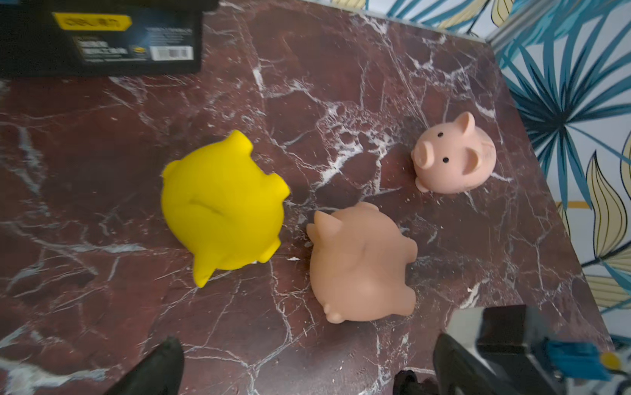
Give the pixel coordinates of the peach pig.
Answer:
(360,266)

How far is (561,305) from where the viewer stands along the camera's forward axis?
1.647 ft

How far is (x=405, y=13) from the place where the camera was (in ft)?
1.907

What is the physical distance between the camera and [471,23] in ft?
2.169

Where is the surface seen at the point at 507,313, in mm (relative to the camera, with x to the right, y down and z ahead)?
(105, 60, 143)

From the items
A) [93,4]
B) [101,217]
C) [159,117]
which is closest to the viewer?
[93,4]

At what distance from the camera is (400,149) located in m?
0.445

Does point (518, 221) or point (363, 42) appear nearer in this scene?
point (363, 42)

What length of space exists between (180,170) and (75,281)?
144mm

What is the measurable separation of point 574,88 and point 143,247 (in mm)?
885

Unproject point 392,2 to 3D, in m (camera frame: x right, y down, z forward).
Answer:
(0.162, -0.386, 0.550)

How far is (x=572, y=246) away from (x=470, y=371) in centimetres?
72.0

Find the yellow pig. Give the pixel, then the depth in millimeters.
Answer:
(220, 210), 203 millimeters

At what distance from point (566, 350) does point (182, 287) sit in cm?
29.2

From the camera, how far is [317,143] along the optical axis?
37.8cm

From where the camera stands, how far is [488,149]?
0.370m

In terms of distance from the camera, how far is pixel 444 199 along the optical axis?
1.493 ft

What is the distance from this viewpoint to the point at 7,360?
196 mm

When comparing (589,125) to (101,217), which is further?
(589,125)
